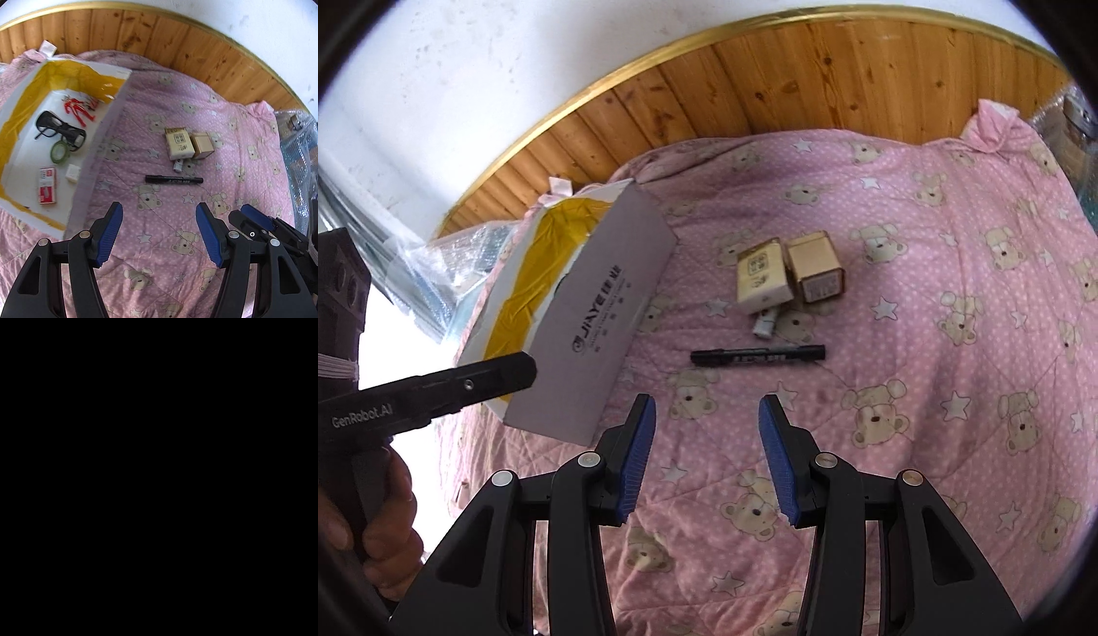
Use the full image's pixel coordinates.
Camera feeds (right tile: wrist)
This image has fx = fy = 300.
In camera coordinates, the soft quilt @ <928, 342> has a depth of 21cm.
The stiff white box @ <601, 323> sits 32cm from the camera.
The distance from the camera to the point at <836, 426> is 23cm.
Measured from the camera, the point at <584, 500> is 6cm away.
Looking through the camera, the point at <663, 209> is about 46cm away.
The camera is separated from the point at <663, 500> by 25cm.
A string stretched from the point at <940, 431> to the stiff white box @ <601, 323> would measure 35cm.
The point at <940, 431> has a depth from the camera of 18cm.
